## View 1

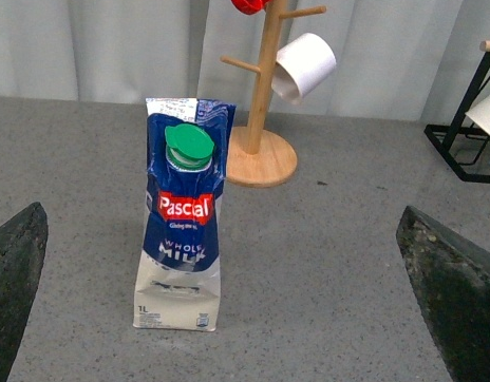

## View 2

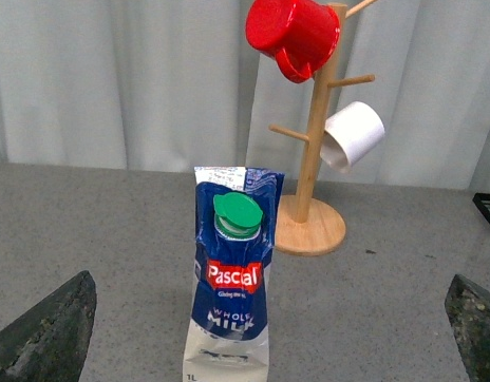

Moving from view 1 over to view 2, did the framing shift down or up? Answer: up
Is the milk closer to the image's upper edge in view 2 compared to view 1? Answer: no
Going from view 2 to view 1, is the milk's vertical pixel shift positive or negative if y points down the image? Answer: negative
